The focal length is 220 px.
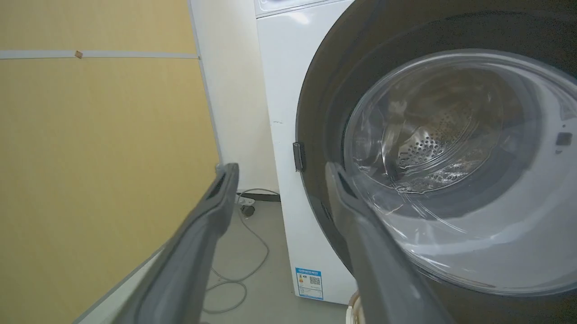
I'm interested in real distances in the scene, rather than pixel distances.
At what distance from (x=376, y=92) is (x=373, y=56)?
0.066 m

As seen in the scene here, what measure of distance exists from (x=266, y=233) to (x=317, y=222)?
523 mm

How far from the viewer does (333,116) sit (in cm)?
40.4

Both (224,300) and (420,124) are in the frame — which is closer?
(420,124)

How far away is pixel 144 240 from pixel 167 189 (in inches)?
7.88

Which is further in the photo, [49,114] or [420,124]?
[49,114]

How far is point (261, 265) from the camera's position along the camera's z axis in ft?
2.655

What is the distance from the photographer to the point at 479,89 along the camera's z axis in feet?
1.161

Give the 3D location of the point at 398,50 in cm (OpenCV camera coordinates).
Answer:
(17.2, -16.4, 33.5)

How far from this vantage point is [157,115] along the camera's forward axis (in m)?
0.839

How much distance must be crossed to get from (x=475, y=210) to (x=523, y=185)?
9.0cm

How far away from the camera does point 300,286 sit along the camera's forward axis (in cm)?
61.4

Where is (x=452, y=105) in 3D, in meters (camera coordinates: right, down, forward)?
(0.297, -0.090, 0.385)

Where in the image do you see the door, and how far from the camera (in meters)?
(325,112), 0.398 meters

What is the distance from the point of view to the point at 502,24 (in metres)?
0.279

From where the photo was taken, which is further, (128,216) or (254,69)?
(254,69)

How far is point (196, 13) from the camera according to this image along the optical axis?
98.7 cm

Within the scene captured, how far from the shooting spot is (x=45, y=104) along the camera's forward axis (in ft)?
1.755
